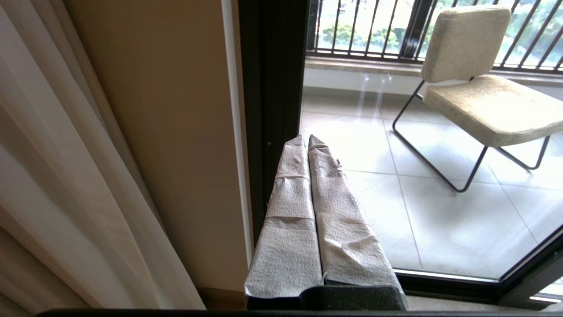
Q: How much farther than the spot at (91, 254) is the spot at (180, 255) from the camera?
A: by 11.4 inches
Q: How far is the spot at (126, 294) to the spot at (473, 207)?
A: About 50.4 inches.
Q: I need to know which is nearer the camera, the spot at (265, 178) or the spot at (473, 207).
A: The spot at (265, 178) is nearer the lens.
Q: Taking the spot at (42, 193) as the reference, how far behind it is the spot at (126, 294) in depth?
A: Looks like 8.4 inches.
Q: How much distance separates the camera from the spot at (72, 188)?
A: Roughly 19.7 inches from the viewpoint.
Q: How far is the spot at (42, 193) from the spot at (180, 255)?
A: Around 18.4 inches, point to point.
